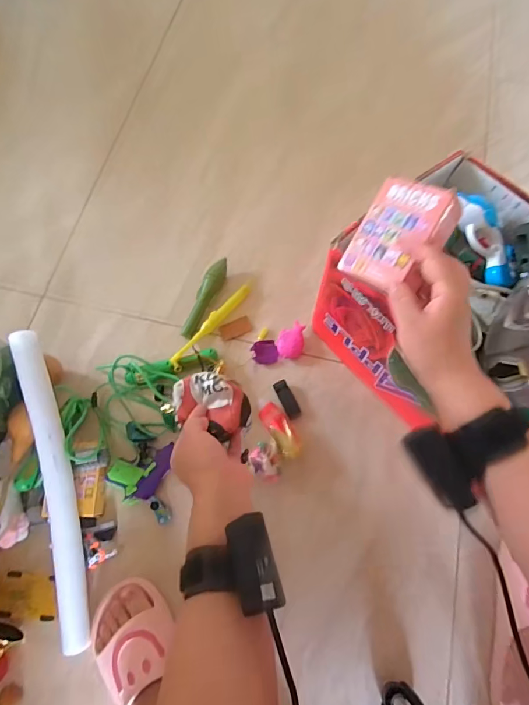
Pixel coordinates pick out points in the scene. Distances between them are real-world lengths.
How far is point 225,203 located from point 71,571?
28.05 inches

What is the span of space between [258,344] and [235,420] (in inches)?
10.25

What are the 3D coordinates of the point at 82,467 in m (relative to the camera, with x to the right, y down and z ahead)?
(-0.278, 0.176, 0.656)

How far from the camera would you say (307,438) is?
0.72m

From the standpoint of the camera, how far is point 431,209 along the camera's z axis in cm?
42.5

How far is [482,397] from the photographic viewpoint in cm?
35.7

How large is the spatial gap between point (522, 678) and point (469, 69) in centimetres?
125.3

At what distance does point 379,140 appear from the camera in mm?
974

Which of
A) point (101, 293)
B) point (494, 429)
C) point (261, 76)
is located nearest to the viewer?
point (494, 429)

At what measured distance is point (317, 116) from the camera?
3.319 feet

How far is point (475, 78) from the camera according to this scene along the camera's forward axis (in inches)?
41.38

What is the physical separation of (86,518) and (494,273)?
2.235 ft

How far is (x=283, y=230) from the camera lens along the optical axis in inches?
33.38

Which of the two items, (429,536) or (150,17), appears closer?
(429,536)

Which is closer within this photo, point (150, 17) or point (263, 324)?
point (263, 324)

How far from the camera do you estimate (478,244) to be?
58.9 cm

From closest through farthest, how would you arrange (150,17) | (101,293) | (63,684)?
(63,684), (101,293), (150,17)

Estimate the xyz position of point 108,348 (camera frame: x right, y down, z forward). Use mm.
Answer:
(-281, -7, 771)

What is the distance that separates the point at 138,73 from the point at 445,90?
2.454ft

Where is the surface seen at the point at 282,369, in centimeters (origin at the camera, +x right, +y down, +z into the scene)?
(3.2, 2.9, 75.7)

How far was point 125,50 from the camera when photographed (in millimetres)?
1079

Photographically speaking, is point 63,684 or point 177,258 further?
point 177,258

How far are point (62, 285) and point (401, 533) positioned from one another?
0.74 meters
